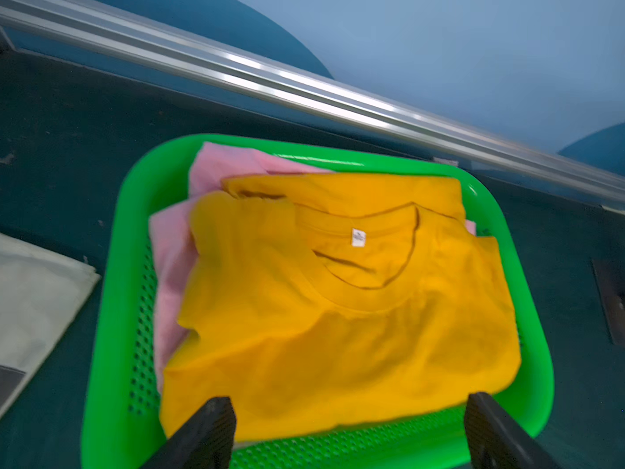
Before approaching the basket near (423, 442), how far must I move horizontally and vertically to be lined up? 5.4 centimeters right and 16.2 centimeters down
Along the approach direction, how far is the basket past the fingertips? approximately 7.0 centimeters
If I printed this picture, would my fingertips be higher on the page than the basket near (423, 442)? yes
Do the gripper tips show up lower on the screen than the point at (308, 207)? yes
